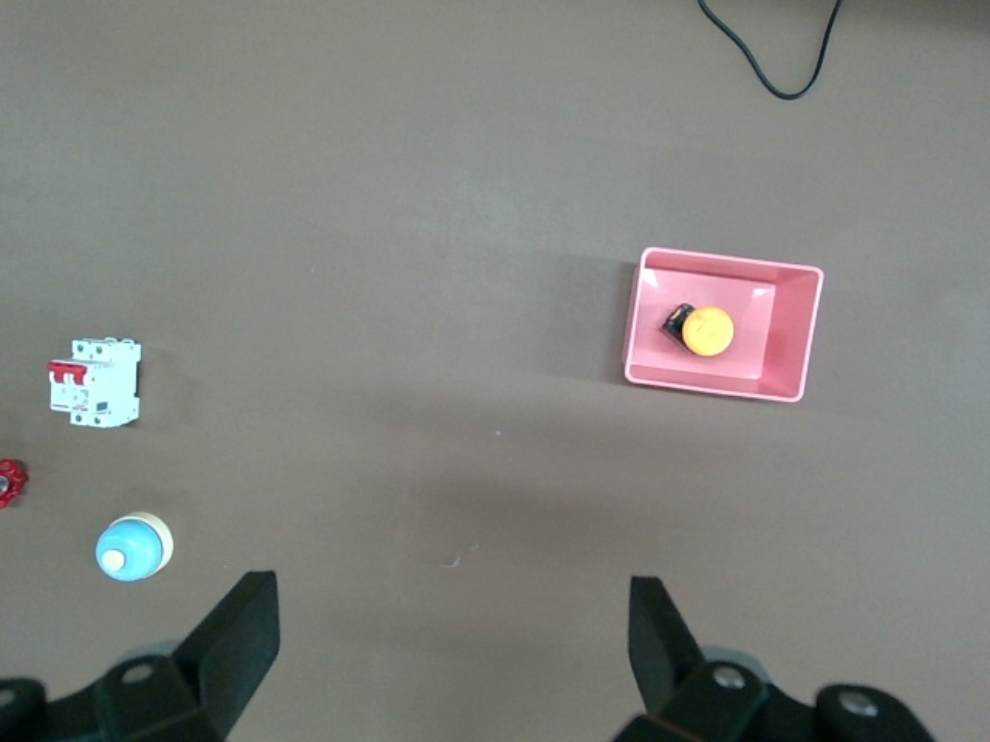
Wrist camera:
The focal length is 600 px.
> To bring the yellow button near (706,333) to the middle of the view, should the viewport pan right or left?
[1] left
[2] right
[2] right
> The yellow button near (706,333) would vanish from the frame earliest under a pan in which direction, right or left?
[1] left
[2] right
[1] left
